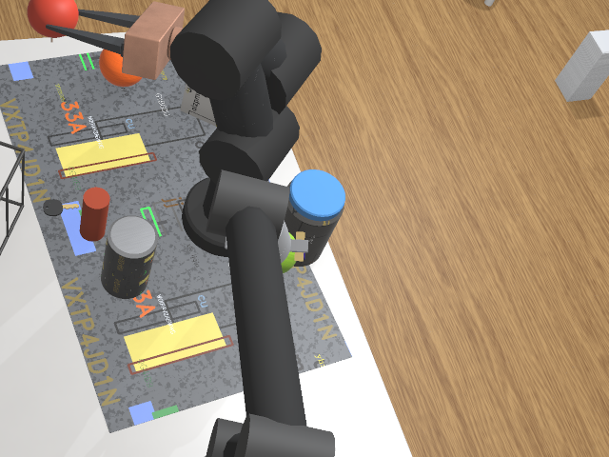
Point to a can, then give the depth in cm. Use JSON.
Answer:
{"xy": [128, 256], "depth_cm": 122.4}

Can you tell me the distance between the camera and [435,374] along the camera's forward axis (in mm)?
2363

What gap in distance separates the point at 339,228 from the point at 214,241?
1179 millimetres

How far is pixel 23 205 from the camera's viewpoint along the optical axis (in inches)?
53.39

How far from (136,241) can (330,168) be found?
1.437 meters

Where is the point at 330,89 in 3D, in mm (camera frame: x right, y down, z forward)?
(78, -413, 2794)

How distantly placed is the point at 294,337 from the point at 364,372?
0.113 meters

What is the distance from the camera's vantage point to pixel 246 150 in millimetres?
1207

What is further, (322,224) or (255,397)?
(322,224)

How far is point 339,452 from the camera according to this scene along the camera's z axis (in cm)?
128.3

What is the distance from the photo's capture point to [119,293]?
1305 mm

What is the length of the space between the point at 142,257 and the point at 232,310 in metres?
0.184

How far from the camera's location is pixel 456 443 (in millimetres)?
2275

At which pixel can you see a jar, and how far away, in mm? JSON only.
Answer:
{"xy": [314, 209], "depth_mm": 1313}

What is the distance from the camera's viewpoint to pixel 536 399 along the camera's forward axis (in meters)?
2.399

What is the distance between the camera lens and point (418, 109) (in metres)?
2.839

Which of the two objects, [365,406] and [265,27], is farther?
[365,406]

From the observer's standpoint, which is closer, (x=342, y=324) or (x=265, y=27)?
(x=265, y=27)

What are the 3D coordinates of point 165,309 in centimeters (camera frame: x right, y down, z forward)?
(-19.7, 11.5, 133.0)
